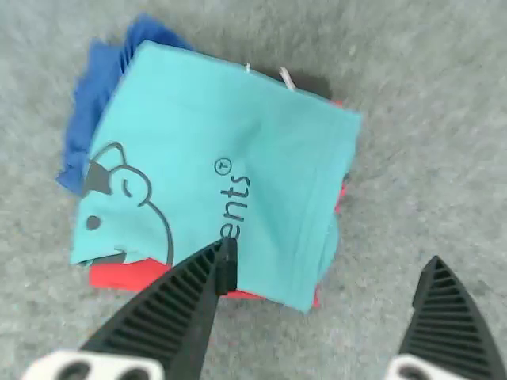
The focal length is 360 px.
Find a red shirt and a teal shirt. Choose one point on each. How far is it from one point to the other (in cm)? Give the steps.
Red shirt: pixel (120, 277), depth ≈ 23.1 cm
Teal shirt: pixel (215, 182), depth ≈ 22.4 cm
Gap in the image plane ≈ 8.7 cm
Depth gap = 23.1 − 22.4 = 0.7 cm
Distance = √(gap in the image plane² + depth gap²) = √(8.7² + 0.7²) = 8.7 cm
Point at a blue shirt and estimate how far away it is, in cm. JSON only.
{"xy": [96, 111], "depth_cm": 28.1}
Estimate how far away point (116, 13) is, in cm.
30.2
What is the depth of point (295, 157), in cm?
22.6
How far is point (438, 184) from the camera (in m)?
0.298
